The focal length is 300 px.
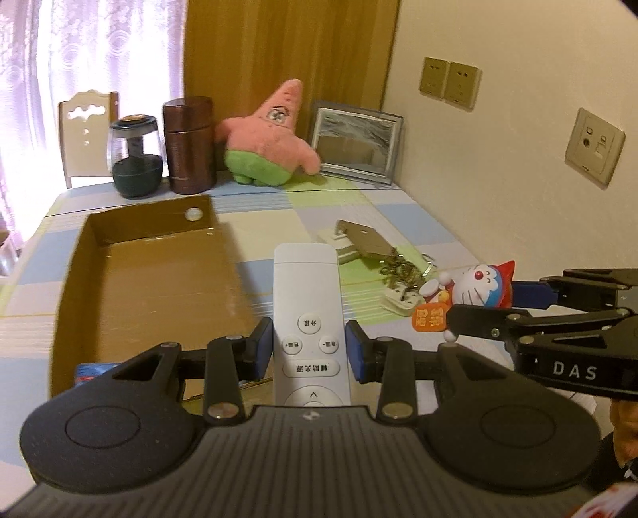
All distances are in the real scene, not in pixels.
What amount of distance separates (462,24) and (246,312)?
644 mm

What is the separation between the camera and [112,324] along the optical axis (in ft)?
0.995

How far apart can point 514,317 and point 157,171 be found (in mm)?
640

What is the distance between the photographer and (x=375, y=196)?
0.651 meters

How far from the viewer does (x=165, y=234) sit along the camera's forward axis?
455 mm

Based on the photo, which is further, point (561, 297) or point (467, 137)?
point (467, 137)

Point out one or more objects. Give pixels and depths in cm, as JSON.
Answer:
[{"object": "jar", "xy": [135, 155], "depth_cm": 51.7}, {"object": "open brown cardboard box", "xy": [119, 287], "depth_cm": 35.4}, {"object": "white remote control", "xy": [307, 303], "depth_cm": 15.8}]

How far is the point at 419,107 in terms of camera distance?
0.594 m

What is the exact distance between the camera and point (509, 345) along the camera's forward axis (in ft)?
0.390

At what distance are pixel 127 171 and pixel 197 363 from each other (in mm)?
583

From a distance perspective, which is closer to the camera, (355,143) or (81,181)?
(355,143)

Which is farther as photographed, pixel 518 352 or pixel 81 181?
pixel 81 181

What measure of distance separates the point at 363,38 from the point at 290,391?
29.90 inches

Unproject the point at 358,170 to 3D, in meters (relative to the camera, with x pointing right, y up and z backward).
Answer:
(0.115, 0.199, -0.693)

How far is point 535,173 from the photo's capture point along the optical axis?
0.360 m

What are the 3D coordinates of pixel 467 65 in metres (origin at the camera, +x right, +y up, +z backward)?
(0.302, 0.362, -0.430)

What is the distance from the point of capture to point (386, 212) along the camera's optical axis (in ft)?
1.965

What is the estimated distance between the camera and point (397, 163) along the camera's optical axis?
713 millimetres
